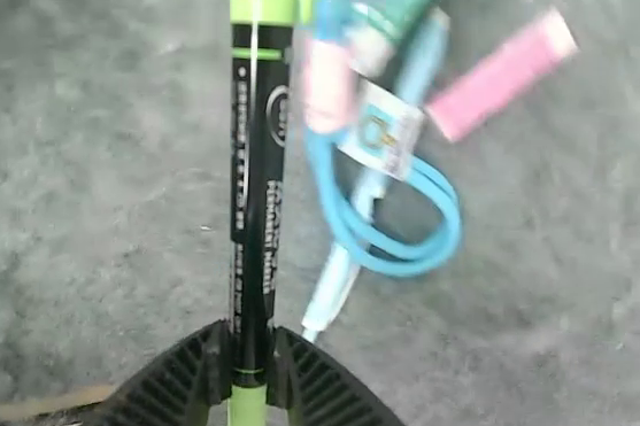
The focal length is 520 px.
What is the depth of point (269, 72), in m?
0.098
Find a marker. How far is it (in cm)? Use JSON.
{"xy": [254, 191], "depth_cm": 10.9}
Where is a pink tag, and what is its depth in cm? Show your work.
Pixel: (500, 75)
Edges: (436, 125), (567, 27)
Size in pixels = √((567 − 436)² + (125 − 27)²) = 164 px
Actual size ≈ 6.1 cm
Depth = focal length × actual size / size in pixels = 520 × 6.1 / 164 = 19.3 cm
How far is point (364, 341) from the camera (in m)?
0.232
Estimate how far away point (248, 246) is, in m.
0.115
